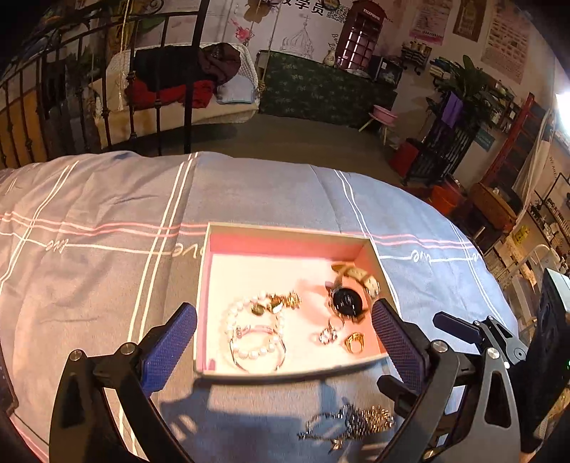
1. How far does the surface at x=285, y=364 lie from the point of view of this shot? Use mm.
Roughly 189 mm.
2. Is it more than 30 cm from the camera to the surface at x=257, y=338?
No.
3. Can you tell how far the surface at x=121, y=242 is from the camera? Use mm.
Roughly 237 mm.
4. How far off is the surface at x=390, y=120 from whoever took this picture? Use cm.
Depth: 221.6 cm.
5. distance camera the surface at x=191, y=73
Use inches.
22.5 in.
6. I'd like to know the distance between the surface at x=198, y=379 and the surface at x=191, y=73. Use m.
They're about 0.884 m apart.
